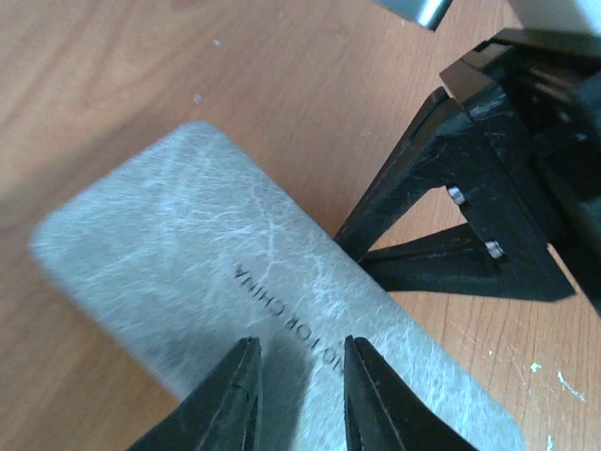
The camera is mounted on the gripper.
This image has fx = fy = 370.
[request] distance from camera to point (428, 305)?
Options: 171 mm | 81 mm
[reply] 171 mm
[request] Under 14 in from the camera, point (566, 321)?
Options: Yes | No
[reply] Yes
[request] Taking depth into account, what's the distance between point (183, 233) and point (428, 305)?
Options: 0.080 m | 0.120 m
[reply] 0.120 m
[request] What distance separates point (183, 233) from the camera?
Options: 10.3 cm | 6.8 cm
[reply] 10.3 cm
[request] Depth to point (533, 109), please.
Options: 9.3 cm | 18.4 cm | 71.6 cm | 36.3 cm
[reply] 9.3 cm
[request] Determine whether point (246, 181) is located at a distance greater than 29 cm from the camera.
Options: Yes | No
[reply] No
